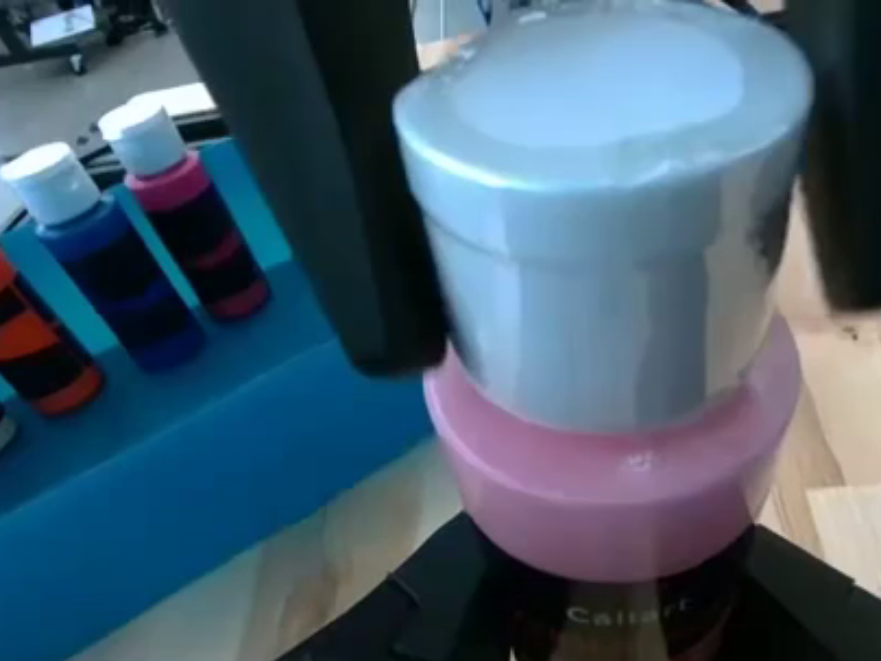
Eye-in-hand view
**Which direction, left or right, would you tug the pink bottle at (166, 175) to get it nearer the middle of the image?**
right

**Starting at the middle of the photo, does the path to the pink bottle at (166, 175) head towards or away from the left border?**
towards

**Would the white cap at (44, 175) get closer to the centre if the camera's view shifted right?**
no

